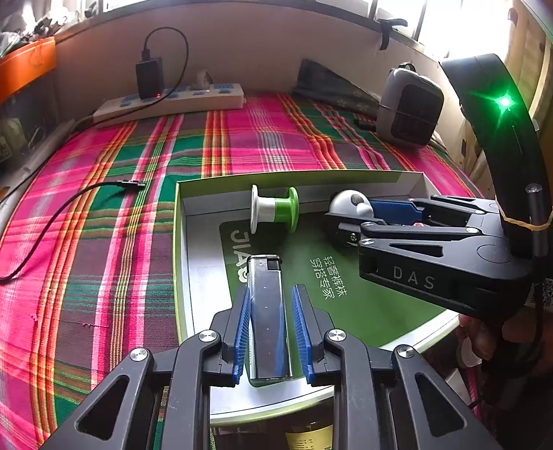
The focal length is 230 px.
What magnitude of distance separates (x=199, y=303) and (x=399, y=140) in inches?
14.54

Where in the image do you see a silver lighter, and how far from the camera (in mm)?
(267, 314), 121 mm

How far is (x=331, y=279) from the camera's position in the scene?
152 mm

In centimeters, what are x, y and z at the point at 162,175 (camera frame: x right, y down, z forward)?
(-11.0, -4.8, 19.9)

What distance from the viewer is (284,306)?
127 mm

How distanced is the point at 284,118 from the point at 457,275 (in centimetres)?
32.1

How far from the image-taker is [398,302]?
146mm

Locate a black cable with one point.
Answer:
(50, 223)

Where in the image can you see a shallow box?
(182, 240)

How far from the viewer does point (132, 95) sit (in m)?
0.294

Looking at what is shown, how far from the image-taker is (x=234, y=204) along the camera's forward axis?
0.174 m

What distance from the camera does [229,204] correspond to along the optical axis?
17.2 centimetres

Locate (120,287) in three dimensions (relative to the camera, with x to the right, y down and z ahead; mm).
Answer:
(-106, 41, 125)

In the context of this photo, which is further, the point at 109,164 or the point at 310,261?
the point at 109,164

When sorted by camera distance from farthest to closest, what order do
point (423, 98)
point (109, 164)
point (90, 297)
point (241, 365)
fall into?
point (423, 98) > point (109, 164) > point (90, 297) > point (241, 365)

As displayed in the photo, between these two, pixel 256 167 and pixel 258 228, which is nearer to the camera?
pixel 258 228

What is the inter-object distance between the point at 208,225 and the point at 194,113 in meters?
0.232

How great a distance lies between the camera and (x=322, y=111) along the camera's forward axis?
0.374 m

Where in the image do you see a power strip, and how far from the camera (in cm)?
(169, 102), 28.7 cm

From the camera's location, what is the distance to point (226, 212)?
176mm

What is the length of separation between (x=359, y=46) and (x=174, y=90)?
1.259ft
